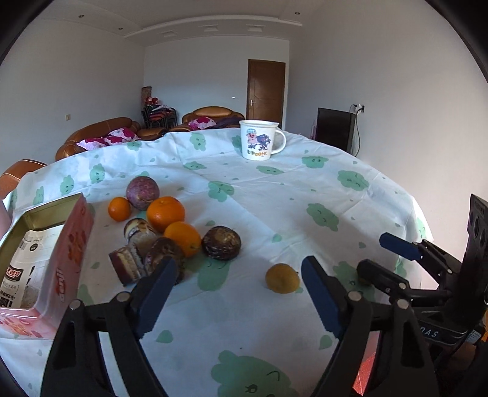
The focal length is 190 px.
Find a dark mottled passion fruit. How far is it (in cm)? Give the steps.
Pixel: (221, 243)
Endpoints: (204, 235), (239, 252)
Span in pixels = sqrt((239 - 204)**2 + (252 - 235)**2) = 39 px
Real span ~ 3.8 cm
Depth = focal length * real span / span in pixels = 190 * 3.8 / 39 = 18.5 cm
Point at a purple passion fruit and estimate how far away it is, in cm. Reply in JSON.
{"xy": [142, 192], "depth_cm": 22.9}
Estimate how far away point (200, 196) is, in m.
0.289
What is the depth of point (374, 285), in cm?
12.1
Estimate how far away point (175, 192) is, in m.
0.303
